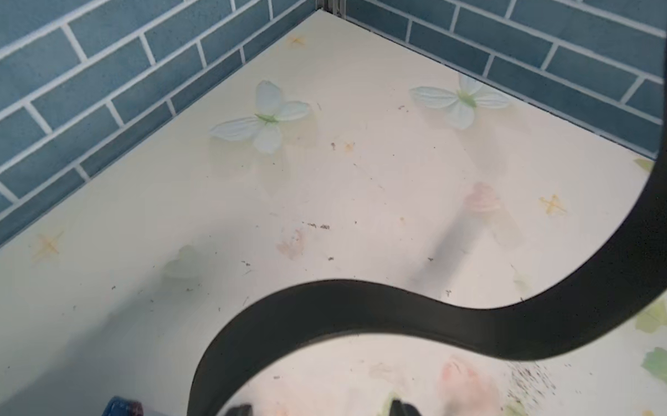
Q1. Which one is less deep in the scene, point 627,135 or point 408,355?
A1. point 408,355

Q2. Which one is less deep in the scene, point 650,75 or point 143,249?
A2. point 143,249

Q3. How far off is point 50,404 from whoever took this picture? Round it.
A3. around 11 inches

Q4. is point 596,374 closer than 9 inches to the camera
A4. no

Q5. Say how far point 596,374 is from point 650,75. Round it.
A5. around 12 inches

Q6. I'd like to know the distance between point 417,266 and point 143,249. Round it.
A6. around 10 inches

